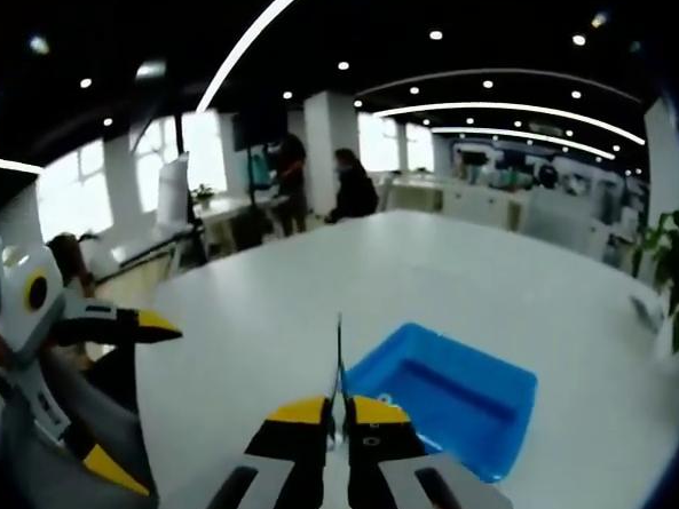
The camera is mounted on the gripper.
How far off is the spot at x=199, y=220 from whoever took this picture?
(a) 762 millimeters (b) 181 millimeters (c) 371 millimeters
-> (a) 762 millimeters
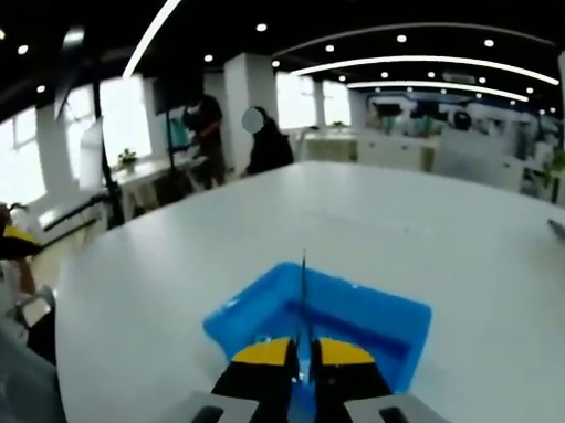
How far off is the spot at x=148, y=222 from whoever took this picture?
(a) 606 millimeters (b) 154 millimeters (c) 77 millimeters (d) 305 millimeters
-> (a) 606 millimeters
